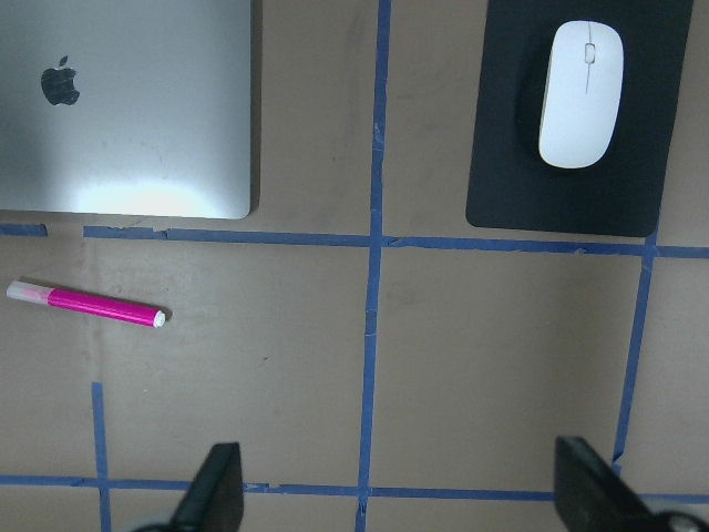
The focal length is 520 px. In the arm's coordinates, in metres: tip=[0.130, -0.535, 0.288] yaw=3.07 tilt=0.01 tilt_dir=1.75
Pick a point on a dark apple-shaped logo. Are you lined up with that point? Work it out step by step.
Dark apple-shaped logo: pixel (58, 80)
Spot straight below the gripper: (370, 290)
Offset right in the picture ≈ -0.246 m
Offset up in the picture ≈ 0.180 m
Picture right, in the arm's axes = (cos(yaw), sin(yaw)) = (cos(3.07), sin(3.07)) = (-0.997, 0.072)
Picture up, in the arm's axes = (-sin(yaw), cos(yaw)) = (-0.072, -0.997)
Move = offset right · picture right + offset up · picture up = -0.246 · (-0.997, 0.072) + 0.180 · (-0.072, -0.997) = (0.232, -0.197) m
Target = tip + move = (0.130, -0.535) + (0.232, -0.197) = (0.362, -0.732) m
Distance to move = √(0.232² + (-0.197)²) = 0.304 m
Lined up (within 0.02 m)? 0.304 ≥ 0.02, so no
